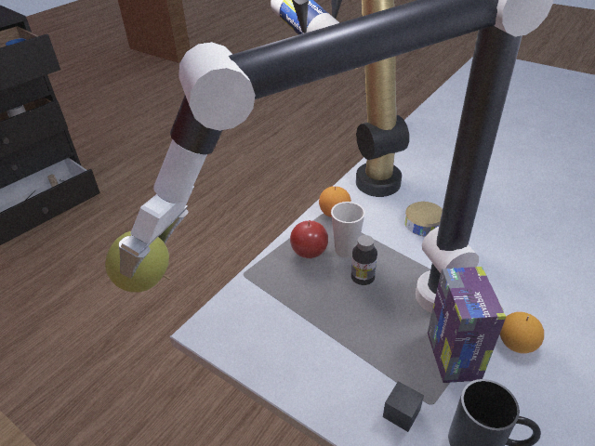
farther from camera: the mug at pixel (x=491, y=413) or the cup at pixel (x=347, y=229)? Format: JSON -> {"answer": "cup"}
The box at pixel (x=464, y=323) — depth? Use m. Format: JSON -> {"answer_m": 0.694}
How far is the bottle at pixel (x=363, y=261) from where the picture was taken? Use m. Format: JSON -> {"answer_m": 0.914}
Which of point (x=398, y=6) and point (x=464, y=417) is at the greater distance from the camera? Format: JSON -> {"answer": "point (x=464, y=417)"}
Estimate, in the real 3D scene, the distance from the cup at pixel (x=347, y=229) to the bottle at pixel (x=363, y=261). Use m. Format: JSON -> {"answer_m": 0.075}
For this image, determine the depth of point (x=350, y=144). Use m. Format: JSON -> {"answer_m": 2.692}
